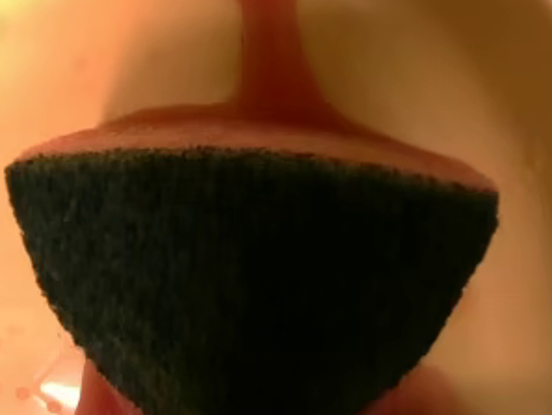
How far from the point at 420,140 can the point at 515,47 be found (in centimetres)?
1.7

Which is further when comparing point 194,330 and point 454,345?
point 454,345

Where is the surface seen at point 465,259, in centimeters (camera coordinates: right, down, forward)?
(2.3, 0.7, 7.6)

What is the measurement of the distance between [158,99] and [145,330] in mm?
36

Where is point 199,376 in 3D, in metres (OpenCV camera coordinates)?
(-0.009, 0.020, 0.070)

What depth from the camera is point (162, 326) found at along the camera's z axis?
70mm

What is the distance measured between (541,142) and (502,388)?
3.7 cm

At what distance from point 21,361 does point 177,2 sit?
0.06 meters

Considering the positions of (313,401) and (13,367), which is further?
(13,367)

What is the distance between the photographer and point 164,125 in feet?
0.29

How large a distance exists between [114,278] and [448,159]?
0.160 feet

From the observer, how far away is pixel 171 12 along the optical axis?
0.286ft

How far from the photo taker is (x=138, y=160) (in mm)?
68

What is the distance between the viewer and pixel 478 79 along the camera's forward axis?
0.09 meters

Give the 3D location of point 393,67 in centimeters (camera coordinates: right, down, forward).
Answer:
(1.6, -1.9, 8.7)

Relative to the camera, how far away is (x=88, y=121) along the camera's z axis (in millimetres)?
91

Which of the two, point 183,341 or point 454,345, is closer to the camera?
point 183,341

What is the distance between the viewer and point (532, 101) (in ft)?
0.28

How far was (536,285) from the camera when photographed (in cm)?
8.9

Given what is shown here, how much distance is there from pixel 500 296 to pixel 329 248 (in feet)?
0.12

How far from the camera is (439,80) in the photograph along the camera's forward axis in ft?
0.28
